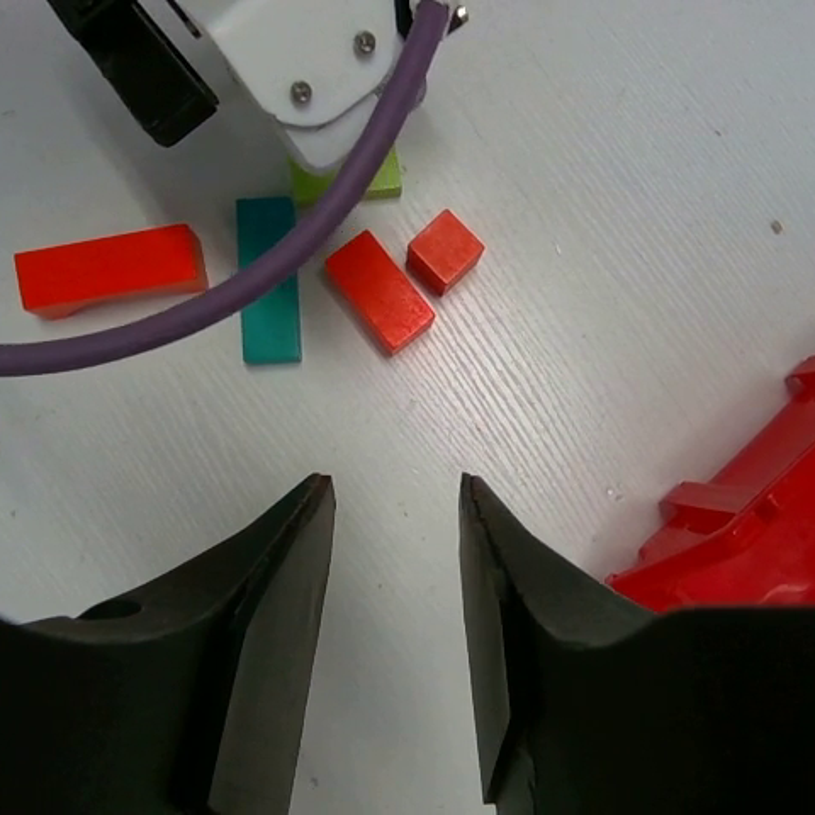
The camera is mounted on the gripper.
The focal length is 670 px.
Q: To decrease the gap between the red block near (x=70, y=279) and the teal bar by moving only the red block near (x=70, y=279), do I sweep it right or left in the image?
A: Right.
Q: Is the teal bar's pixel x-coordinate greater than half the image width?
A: No.
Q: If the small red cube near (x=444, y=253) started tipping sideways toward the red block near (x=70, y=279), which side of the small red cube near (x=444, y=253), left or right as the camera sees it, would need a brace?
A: Left.
